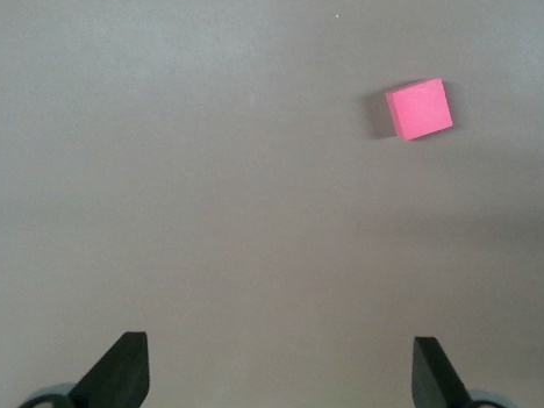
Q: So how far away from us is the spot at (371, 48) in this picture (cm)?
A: That's 55.7 cm.
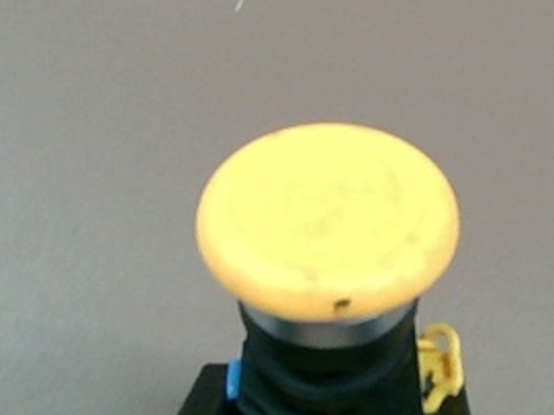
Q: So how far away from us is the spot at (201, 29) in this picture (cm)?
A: That's 29.8 cm.
